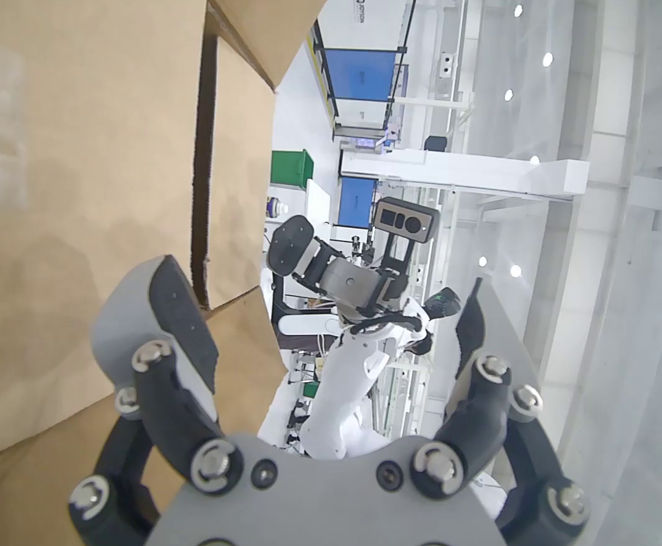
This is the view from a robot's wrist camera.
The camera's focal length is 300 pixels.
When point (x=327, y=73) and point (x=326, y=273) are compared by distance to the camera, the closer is point (x=326, y=273).
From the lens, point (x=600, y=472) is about 420cm away.
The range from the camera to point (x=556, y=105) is 451cm.
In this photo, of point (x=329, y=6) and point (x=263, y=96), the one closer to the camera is point (x=263, y=96).
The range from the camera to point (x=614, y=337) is 429cm.
